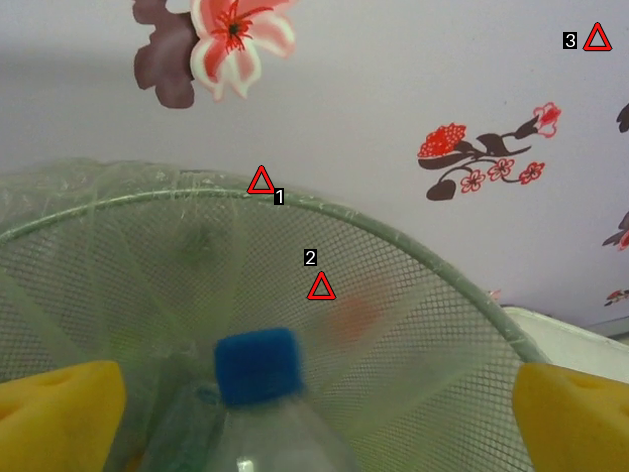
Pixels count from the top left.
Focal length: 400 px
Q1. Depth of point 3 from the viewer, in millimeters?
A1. Roughly 235 millimeters from the viewpoint.

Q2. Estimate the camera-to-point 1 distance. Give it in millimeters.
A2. 233 millimeters, roughly.

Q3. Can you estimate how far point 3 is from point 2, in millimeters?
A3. They're about 222 millimeters apart.

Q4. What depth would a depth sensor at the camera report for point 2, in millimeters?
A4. Around 233 millimeters.

